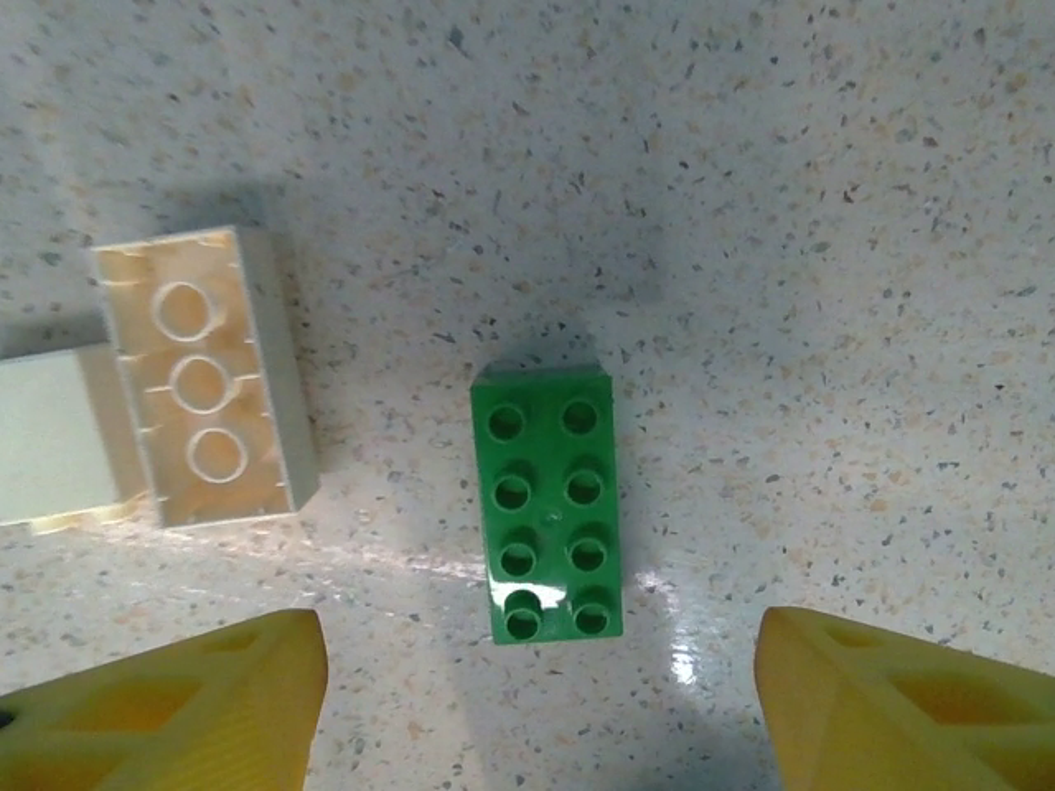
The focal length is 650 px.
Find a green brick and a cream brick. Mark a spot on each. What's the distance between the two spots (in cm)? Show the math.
Green brick: pixel (551, 503), depth ~ 14.7 cm
Cream brick: pixel (203, 394), depth ~ 14.1 cm
Difference across the image ~ 8.0 cm
Depth difference = 14.7 - 14.1 = 0.6 cm
Straight-line distance = sqrt(difference across the image**2 + depth difference**2) = sqrt(8.0**2 + 0.6**2) = 8.0 cm
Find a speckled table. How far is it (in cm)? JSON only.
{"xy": [825, 200], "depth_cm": 15.4}
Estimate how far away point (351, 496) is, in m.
0.167
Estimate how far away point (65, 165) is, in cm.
15.1
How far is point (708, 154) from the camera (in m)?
0.151
